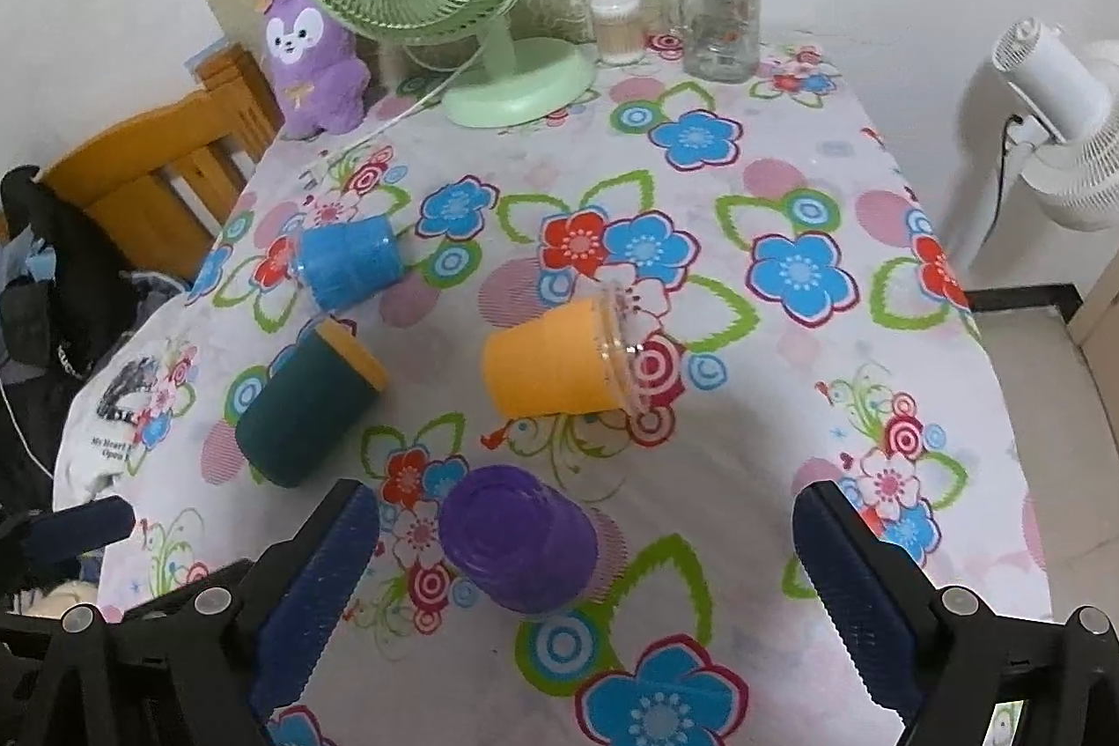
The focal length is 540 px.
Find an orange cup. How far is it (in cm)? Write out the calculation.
Location: (559, 369)
Opposite edges: (482, 379), (629, 349)
Size in pixels = sqrt((629 - 482)**2 + (379 - 349)**2) = 150 px
Actual size ~ 8.4 cm
Depth = focal length * actual size / size in pixels = 540 * 8.4 / 150 = 30.2 cm
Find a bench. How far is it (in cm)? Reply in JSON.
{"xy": [164, 143], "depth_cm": 62.3}
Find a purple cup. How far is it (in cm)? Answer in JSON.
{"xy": [517, 541], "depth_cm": 21.3}
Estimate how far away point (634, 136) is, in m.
0.475
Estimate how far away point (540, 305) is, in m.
0.381
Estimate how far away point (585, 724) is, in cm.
22.7
